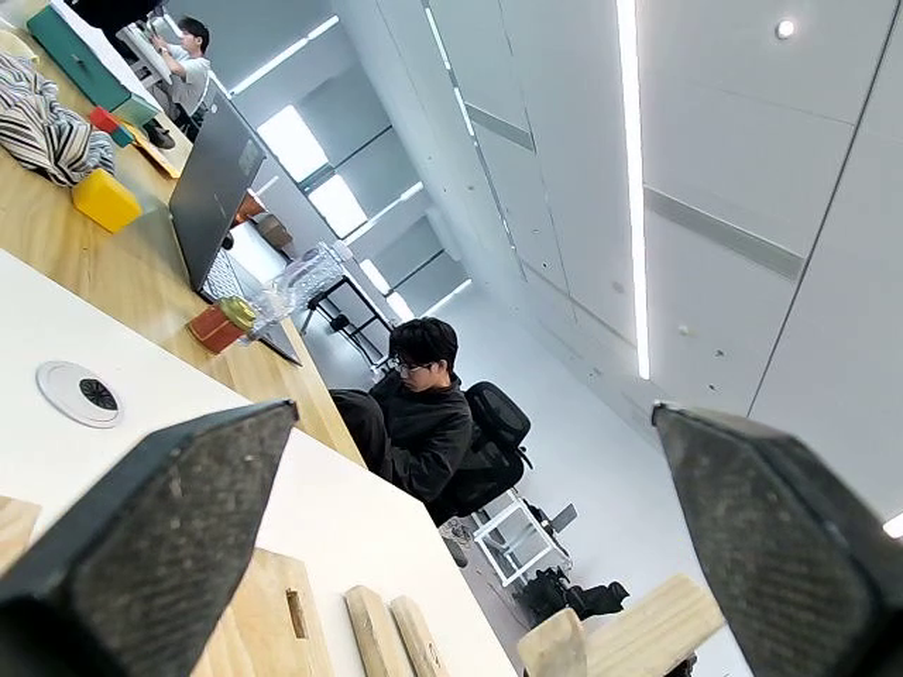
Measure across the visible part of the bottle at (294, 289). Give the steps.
Actual size ≈ 6.0 cm
Edges: (282, 273), (305, 303)
Apparent size = √((305 - 282)² + (303 - 273)²) = 38 px
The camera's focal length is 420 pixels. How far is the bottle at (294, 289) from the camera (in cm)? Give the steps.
Distance from the camera = focal length · actual size / apparent size = 420 · 6.0 / 38 = 66.3 cm
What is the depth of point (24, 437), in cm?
23.6
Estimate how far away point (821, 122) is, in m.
1.541
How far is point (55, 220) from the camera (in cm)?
44.4
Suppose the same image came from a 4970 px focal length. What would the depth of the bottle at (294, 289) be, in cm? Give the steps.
Distance from the camera = focal length · actual size / apparent size = 4970 · 6.0 / 38 = 784.7 cm
